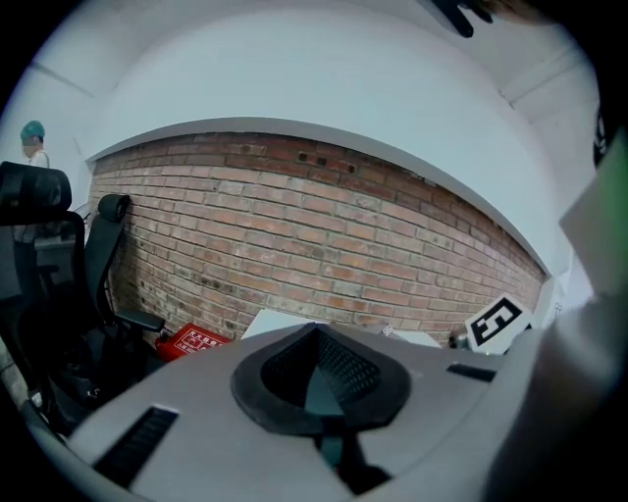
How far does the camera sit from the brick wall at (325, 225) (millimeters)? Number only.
547

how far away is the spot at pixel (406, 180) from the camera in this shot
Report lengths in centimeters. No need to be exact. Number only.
53

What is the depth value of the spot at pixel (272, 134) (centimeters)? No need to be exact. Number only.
51

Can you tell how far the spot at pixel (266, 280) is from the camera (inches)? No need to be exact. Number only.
22

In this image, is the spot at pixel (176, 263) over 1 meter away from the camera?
no

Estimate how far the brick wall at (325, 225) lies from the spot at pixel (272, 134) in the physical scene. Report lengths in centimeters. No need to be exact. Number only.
44

